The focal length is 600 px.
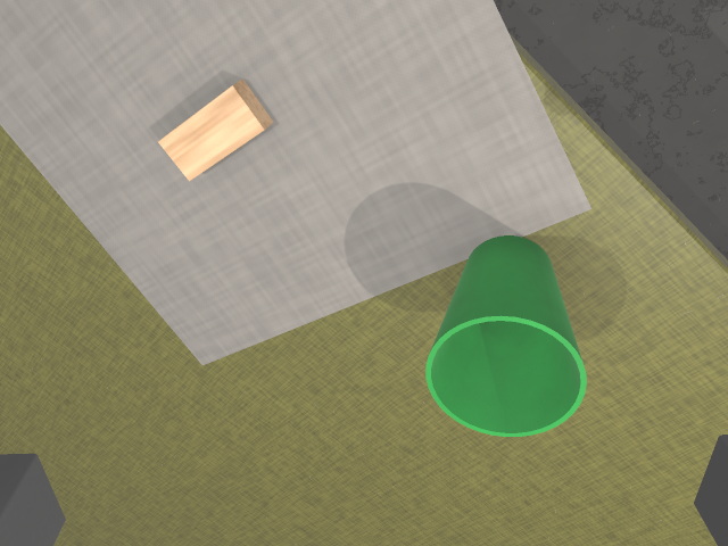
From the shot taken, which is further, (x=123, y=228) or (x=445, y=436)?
(x=445, y=436)

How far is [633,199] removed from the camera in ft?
1.227

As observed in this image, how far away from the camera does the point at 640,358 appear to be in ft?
1.418

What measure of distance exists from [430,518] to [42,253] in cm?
42.5

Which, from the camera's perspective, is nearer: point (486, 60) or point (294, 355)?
point (486, 60)

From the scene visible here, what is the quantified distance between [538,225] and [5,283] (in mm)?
461

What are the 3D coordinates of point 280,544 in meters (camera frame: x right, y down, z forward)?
(-0.091, 0.295, 0.655)

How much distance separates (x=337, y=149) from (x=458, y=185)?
84 mm

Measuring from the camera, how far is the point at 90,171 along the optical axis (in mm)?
454

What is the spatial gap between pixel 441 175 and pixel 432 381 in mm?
137

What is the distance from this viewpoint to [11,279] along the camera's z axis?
0.534m

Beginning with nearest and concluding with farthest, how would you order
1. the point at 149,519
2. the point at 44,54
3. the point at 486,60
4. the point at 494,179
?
the point at 486,60 → the point at 494,179 → the point at 44,54 → the point at 149,519

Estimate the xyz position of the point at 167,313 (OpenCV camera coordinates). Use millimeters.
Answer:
(-167, 34, 513)

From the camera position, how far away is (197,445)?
0.598 m

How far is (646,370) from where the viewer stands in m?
0.436

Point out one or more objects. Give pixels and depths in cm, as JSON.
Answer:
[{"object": "cup", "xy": [506, 356], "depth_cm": 39.3}, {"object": "block", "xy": [216, 130], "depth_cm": 39.4}]

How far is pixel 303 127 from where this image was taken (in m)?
0.398

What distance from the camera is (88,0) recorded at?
1.266 ft
